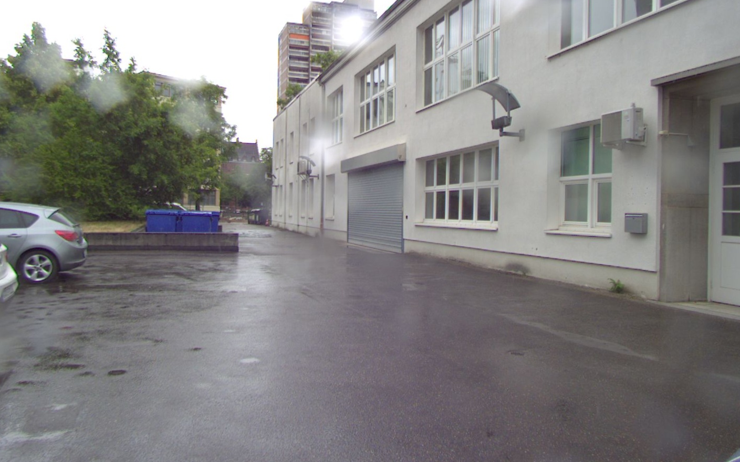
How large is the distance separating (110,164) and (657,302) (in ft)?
72.9

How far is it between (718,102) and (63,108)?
24.6 metres

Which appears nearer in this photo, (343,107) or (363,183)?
(363,183)

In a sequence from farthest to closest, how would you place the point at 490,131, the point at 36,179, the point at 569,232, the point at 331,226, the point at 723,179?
the point at 331,226, the point at 36,179, the point at 490,131, the point at 569,232, the point at 723,179

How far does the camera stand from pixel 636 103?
9.38m

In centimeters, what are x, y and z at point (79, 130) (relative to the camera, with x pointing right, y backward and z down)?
(-1336, -2266, -445)

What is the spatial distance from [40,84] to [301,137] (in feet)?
61.3

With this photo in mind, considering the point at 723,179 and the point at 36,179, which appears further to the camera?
the point at 36,179

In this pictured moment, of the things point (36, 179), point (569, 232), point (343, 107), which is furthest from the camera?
point (343, 107)

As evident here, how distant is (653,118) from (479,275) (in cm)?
454

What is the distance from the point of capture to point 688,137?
896 cm

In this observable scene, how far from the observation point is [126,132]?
2189 cm

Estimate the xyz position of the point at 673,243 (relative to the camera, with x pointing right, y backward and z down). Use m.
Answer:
(4.87, -8.98, 0.19)

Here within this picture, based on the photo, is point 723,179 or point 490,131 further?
point 490,131

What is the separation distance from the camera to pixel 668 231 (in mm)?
8979

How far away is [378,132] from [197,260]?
9642mm

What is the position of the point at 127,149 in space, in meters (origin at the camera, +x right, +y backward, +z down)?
(-11.76, -24.18, -3.80)

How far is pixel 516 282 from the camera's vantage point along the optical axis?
427 inches

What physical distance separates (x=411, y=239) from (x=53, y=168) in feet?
50.3

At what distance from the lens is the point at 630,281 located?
380 inches

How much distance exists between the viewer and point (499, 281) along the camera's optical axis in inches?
431

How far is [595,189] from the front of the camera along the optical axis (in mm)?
10781

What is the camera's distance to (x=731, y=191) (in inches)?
360
